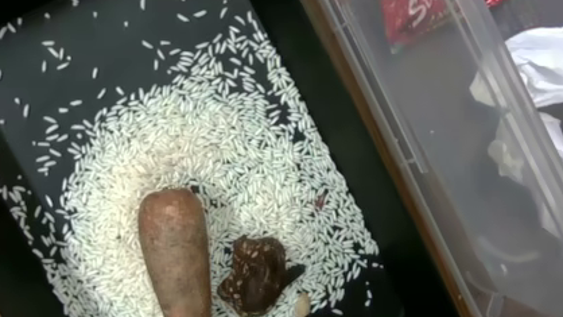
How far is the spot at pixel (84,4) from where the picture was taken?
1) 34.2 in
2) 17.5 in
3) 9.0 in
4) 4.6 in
3) 9.0 in
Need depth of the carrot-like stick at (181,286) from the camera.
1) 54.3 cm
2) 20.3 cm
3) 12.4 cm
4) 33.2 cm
2) 20.3 cm
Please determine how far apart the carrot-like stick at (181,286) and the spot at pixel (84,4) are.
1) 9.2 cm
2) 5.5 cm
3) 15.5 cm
3) 15.5 cm
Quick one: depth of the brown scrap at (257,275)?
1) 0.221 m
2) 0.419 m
1) 0.221 m
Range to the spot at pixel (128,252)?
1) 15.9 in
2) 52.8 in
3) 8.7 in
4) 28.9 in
3) 8.7 in
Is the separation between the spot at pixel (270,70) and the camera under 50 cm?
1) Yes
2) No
1) Yes
